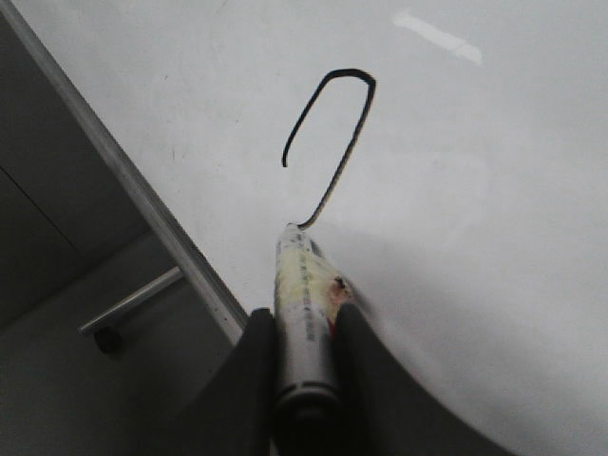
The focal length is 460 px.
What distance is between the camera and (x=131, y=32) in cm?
30.3

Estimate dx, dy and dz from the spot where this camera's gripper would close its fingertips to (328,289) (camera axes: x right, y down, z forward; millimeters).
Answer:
(6, -10, 26)

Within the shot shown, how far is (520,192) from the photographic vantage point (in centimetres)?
14.5

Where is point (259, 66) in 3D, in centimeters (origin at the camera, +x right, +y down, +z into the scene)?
(-2.3, -7.2, 22.1)

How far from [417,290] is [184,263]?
6.04 inches

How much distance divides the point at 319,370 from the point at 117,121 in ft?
0.948

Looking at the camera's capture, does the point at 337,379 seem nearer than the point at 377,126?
Yes

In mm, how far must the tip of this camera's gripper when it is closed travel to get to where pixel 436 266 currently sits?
68

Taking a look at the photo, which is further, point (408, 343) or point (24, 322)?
point (24, 322)

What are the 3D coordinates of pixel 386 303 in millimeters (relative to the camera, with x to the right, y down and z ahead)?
(31, 34, 183)

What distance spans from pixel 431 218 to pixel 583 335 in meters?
0.058

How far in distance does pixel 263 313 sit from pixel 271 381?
0.079 ft

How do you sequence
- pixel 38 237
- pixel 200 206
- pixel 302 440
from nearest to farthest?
pixel 302 440
pixel 200 206
pixel 38 237

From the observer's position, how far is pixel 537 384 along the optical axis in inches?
5.76

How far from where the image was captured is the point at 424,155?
6.55 inches

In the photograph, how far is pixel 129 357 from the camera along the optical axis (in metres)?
1.174

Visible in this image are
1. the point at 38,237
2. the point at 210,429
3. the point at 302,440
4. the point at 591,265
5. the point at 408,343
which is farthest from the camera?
the point at 38,237

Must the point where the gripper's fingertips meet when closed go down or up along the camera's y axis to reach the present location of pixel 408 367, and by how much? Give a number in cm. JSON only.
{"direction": "down", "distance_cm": 2.5}

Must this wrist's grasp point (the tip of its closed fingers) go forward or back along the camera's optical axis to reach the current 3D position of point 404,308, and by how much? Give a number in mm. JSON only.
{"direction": "forward", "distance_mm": 60}

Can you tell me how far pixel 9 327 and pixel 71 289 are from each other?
0.178 metres

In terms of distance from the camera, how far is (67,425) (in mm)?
1104

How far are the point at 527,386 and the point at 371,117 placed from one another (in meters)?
0.107

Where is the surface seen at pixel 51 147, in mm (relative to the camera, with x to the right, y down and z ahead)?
(-532, -146, 975)

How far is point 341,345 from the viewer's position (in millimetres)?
97

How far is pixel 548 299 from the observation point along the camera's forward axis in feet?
0.465

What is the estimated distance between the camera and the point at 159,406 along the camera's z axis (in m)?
1.100

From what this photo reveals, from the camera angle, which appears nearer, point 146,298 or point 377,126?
point 377,126
